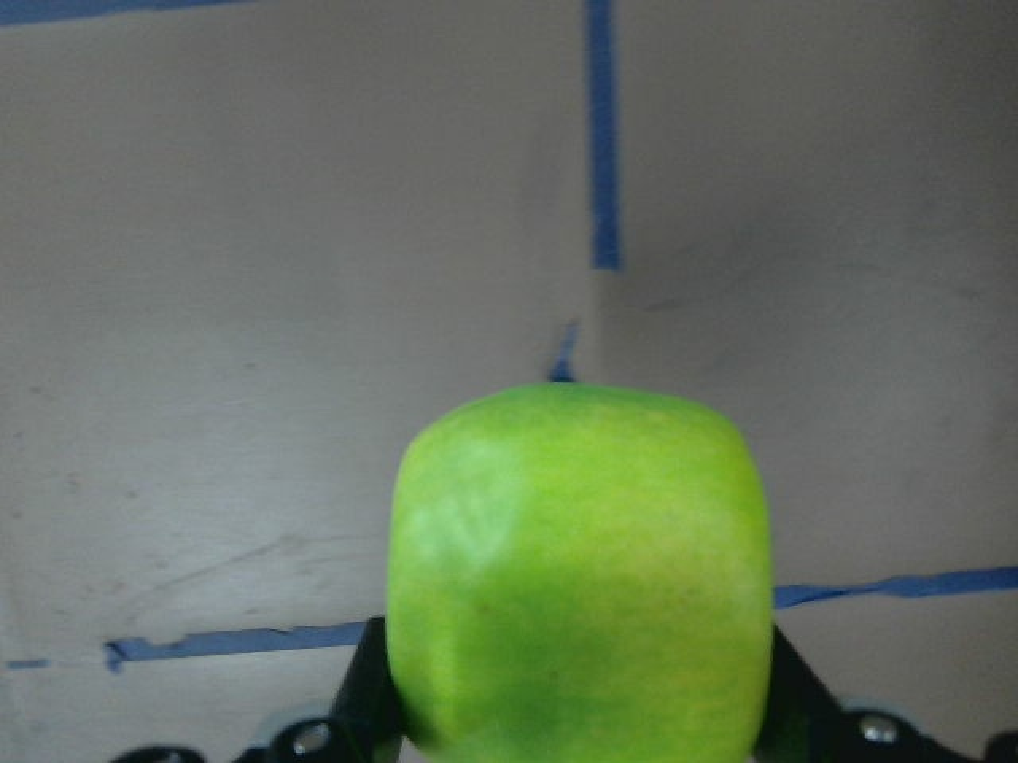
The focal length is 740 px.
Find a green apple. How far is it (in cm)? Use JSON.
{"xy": [578, 611], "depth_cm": 10.9}
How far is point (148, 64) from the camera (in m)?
0.25
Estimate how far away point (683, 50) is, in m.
0.25
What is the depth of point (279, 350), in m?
0.27
